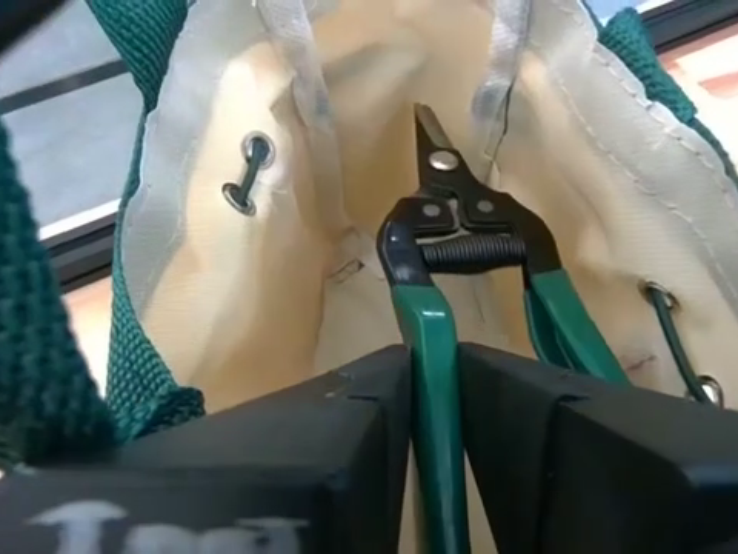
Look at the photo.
distance from the point at [720, 37] to the pruners at [428, 347]: 0.346 m
distance from the point at [523, 482] to the point at [703, 93]: 0.318 m
distance from the point at [426, 377] to the point at [434, 413]: 0.007 m
distance from the point at [521, 522] to the point at [718, 43]: 0.364 m
the point at [720, 37] depth (from camera): 0.312 m
